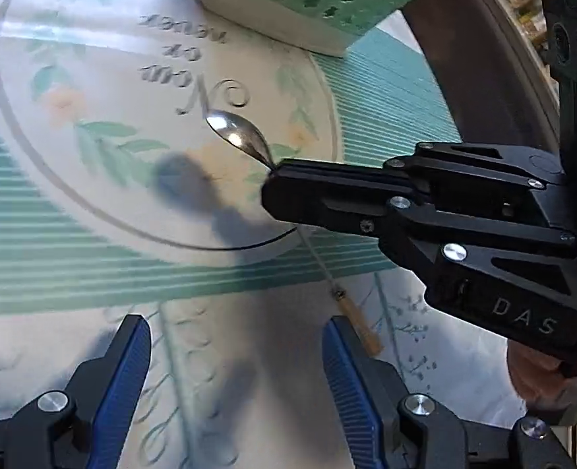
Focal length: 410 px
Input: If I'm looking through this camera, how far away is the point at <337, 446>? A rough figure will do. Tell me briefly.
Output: About 177 millimetres.
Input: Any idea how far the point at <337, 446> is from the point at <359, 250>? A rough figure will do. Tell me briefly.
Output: Roughly 108 millimetres.
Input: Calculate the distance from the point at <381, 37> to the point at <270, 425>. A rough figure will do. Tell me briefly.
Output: Looks like 364 millimetres.
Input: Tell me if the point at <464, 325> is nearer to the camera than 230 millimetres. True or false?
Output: False
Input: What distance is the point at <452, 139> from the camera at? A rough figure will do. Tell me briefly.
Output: 395 millimetres.
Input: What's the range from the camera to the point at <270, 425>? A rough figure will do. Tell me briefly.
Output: It's 157 millimetres away.
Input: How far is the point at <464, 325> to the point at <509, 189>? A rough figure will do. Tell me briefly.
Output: approx 176 millimetres
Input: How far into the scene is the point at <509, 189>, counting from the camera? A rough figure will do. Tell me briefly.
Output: Roughly 148 millimetres from the viewpoint.
